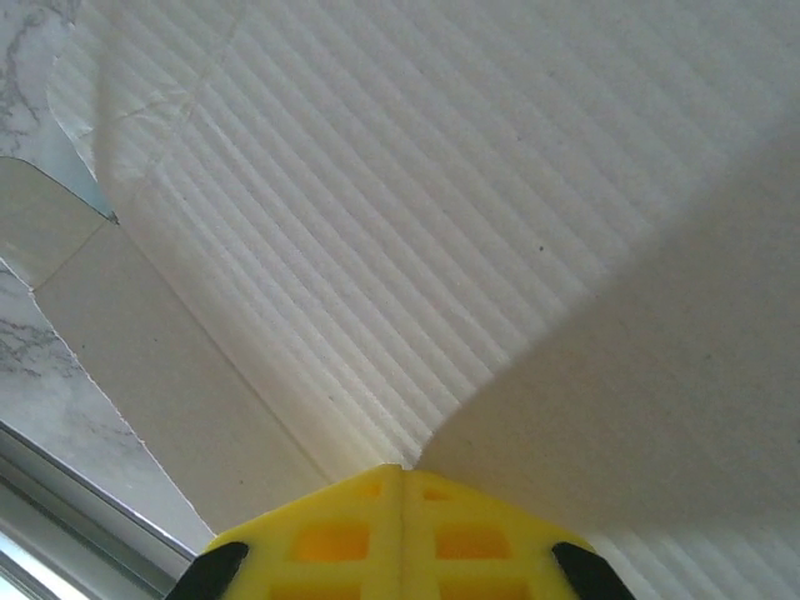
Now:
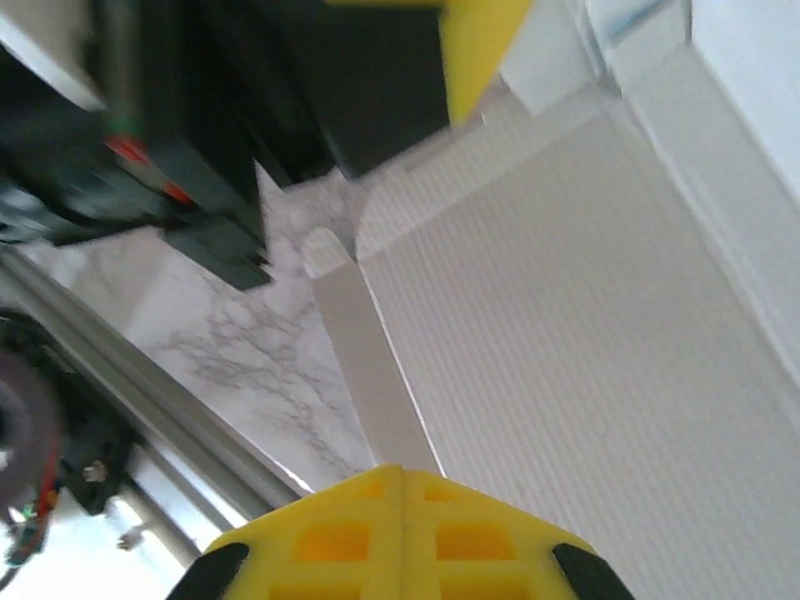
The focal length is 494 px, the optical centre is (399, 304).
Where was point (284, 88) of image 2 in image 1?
out of view
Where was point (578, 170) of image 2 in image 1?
out of view
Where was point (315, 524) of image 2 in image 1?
on the gripper
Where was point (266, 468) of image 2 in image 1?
[123, 525]
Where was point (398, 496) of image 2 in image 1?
on the gripper
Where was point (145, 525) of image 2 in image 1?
out of view
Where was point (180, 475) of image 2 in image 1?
out of view
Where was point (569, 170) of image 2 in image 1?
out of view
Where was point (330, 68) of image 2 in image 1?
out of view
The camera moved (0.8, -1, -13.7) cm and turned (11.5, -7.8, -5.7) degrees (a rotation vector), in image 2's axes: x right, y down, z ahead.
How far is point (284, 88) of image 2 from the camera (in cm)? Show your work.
Same point in image 1: out of view, so can't triangulate
Depth by eye ~ 11.2 cm
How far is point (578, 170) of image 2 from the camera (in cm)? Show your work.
Same point in image 1: out of view, so can't triangulate
Depth by eye ~ 18.8 cm
